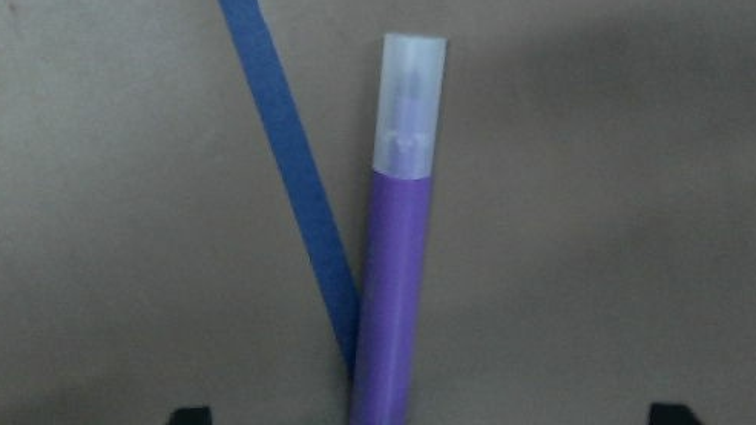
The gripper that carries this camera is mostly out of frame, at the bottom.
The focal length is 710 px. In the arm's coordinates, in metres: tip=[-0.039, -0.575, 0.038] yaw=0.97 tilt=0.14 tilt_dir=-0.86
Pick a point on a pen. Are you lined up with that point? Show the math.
Pen: at (413, 59)
Spot straight below the gripper: (426, 324)
Gap right in the picture ≈ -0.004 m
Gap up in the picture ≈ 0.075 m
Picture right, in the arm's axes = (cos(yaw), sin(yaw)) = (cos(0.97), sin(0.97)) = (0.565, 0.825)
Picture up, in the arm's axes = (-sin(yaw), cos(yaw)) = (-0.825, 0.565)
Move = gap right × picture right + gap up × picture up = -0.004 × (0.565, 0.825) + 0.075 × (-0.825, 0.565) = (-0.064, 0.039) m
Target = tip + move = (-0.039, -0.575) + (-0.064, 0.039) = (-0.103, -0.536) m
Distance to move = √((-0.064)² + 0.039²) = 0.075 m
Lined up (within 0.02 m)? 0.075 ≥ 0.02, so no
